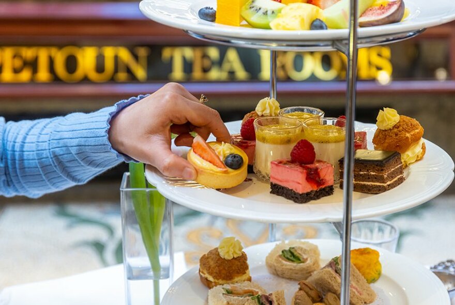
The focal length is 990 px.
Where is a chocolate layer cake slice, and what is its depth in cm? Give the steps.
Pixel: (375, 171)
Opposite edges: (339, 173), (402, 169)
Size in pixels = √((402 − 339)² + (173 − 169)²) = 63 px
True size ≈ 5.4 cm
Distance = focal length × true size / size in pixels = 990 × 5.4 / 63 = 84.9 cm
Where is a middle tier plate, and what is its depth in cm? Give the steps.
Pixel: (317, 210)
Opposite edges: (164, 195), (451, 181)
Size in pixels = √((451 − 164)² + (195 − 181)²) = 287 px
True size ≈ 23.5 cm
Distance = focal length × true size / size in pixels = 990 × 23.5 / 287 = 81.1 cm
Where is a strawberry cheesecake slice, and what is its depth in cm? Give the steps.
Pixel: (301, 175)
Opposite edges: (270, 174), (333, 177)
Size in pixels = √((333 − 270)² + (177 − 174)²) = 63 px
True size ≈ 5.3 cm
Distance = focal length × true size / size in pixels = 990 × 5.3 / 63 = 83.3 cm
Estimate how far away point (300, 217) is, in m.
0.756
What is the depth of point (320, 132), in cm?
87.4
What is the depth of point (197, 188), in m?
0.823
